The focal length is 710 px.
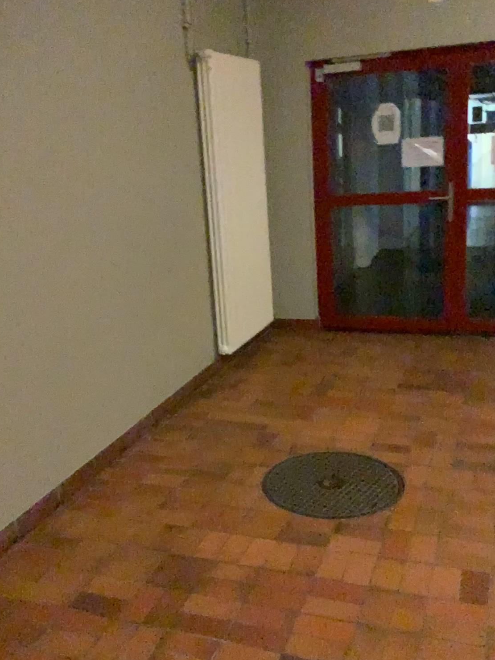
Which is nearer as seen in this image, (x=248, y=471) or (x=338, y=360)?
(x=248, y=471)

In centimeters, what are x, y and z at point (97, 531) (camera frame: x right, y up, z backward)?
(-64, -86, -303)

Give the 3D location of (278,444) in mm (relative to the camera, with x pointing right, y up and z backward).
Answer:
(164, -610, -3802)

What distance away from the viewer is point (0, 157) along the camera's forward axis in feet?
9.38

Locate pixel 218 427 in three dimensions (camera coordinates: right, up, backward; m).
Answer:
(-0.17, -0.56, -4.05)

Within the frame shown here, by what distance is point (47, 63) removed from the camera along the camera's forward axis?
312 centimetres

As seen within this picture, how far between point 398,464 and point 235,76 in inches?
114

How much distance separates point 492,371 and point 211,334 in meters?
1.86

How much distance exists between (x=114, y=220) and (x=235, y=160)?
1.45 m

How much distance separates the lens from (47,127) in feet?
10.3

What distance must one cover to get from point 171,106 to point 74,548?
267cm

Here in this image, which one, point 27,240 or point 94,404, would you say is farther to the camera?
point 94,404

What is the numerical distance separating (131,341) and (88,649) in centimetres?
189

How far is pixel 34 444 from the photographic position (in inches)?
124

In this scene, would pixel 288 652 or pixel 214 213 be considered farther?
pixel 214 213

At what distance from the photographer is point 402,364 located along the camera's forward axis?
15.9ft

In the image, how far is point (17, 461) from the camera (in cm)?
305

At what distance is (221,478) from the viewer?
3.46 metres

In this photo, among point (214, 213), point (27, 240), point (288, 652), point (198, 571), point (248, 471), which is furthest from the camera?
point (214, 213)

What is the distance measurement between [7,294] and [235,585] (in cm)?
148

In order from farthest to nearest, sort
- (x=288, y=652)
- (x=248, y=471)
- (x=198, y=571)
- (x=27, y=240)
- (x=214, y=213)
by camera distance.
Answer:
1. (x=214, y=213)
2. (x=248, y=471)
3. (x=27, y=240)
4. (x=198, y=571)
5. (x=288, y=652)

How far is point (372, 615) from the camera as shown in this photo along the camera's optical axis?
242 cm

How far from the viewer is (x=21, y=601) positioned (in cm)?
259
